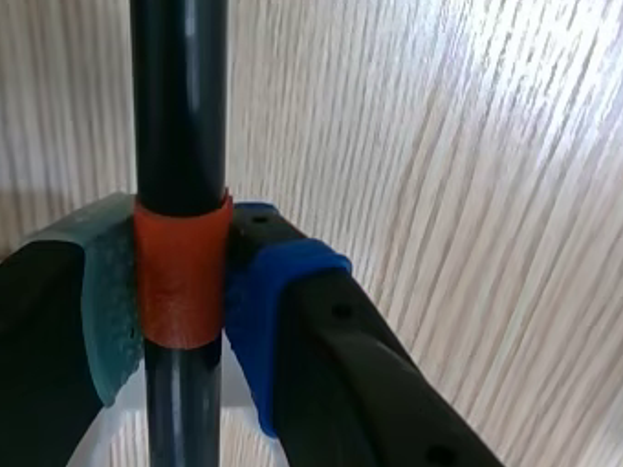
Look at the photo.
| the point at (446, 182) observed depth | 15.8 centimeters. |
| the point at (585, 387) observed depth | 21.2 centimeters. |
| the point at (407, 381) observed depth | 7.6 centimeters. |
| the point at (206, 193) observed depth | 9.8 centimeters. |
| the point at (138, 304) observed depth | 10.8 centimeters. |
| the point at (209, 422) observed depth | 11.3 centimeters. |
